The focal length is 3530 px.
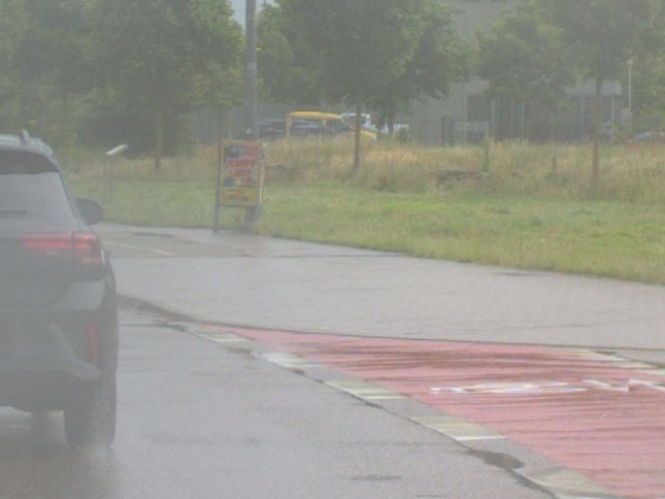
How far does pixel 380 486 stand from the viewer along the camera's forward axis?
1569 centimetres

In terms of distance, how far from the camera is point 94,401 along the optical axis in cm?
1603

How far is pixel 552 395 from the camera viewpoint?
20771 mm

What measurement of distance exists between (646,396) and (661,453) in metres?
3.80

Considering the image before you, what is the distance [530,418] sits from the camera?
19237mm

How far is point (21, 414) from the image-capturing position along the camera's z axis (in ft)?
52.5

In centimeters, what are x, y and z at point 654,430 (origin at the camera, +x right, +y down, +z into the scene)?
(164, 92, 1814)

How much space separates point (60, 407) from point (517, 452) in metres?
2.43

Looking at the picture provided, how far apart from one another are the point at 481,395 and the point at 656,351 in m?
4.09

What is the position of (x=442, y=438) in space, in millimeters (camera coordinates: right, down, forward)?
(560, 955, 18009)

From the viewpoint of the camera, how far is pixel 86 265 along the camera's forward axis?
52.6 ft

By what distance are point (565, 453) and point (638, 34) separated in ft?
178

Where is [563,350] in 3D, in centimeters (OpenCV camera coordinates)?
(162, 70, 2499)

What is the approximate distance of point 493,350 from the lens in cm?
2508

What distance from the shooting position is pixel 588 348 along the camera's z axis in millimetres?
24965

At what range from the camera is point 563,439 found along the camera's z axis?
17558 millimetres
